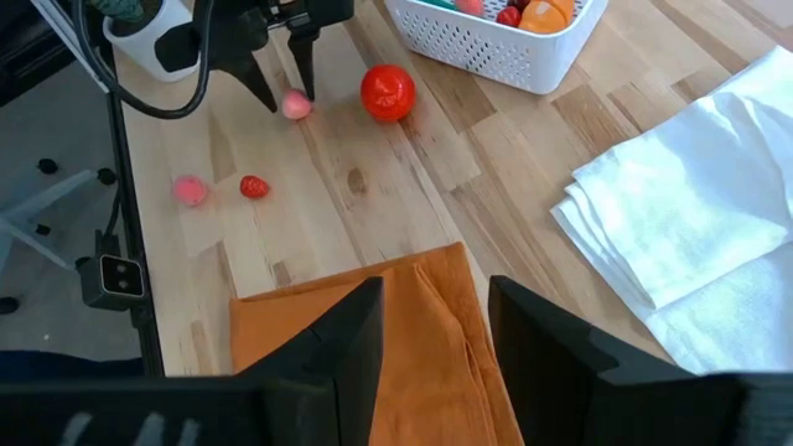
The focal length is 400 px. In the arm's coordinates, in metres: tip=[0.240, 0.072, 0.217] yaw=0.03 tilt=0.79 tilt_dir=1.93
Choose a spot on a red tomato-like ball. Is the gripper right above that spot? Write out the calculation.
Red tomato-like ball: pixel (387, 86)
Spot straight below the gripper: (507, 350)
Gap right in the picture ≈ -0.088 m
Gap up in the picture ≈ 0.240 m
Picture right, in the arm's axes = (cos(yaw), sin(yaw)) = (cos(0.03), sin(0.03)) = (1.000, 0.030)
Picture up, in the arm's axes = (-sin(yaw), cos(yaw)) = (-0.030, 1.000)
Move = gap right × picture right + gap up × picture up = -0.088 × (1.000, 0.030) + 0.240 × (-0.030, 1.000) = (-0.095, 0.237) m
Target = tip + move = (0.240, 0.072) + (-0.095, 0.237) = (0.145, 0.309) m
Length of the move = √((-0.095)² + 0.237²) = 0.255 m
Lined up (within 0.02 m)? 0.255 ≥ 0.02, so no
